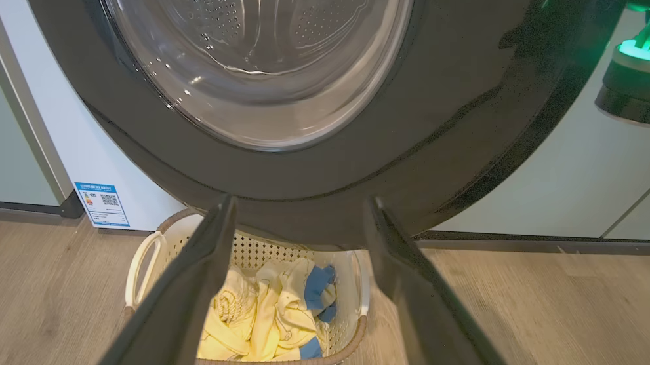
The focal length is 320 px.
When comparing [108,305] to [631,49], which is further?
[108,305]

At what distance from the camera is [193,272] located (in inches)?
2.95

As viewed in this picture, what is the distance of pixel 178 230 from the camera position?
19.15 inches

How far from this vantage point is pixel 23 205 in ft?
1.758

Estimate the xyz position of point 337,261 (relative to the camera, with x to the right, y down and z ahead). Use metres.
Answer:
(0.019, 0.127, 0.528)

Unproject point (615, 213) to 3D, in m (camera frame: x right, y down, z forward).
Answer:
(0.563, 0.060, 0.645)

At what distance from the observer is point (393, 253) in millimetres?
80

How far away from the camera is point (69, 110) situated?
0.403 metres

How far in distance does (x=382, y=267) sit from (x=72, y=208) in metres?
0.679

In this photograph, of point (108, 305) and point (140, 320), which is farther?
point (108, 305)

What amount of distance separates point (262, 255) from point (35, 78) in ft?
1.379

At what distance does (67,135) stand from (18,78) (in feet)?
0.312

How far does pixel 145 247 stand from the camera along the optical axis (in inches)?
16.10

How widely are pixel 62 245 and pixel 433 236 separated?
0.732 m

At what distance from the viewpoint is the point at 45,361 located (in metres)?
0.441

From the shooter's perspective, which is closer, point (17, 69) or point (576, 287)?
point (17, 69)

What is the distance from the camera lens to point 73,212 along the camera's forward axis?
0.570 meters

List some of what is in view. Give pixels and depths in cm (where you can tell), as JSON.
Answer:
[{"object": "white washing machine", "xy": [54, 113], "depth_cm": 40.5}, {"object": "blue sticker", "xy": [103, 203], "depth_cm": 53.5}, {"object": "door", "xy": [473, 94]}]
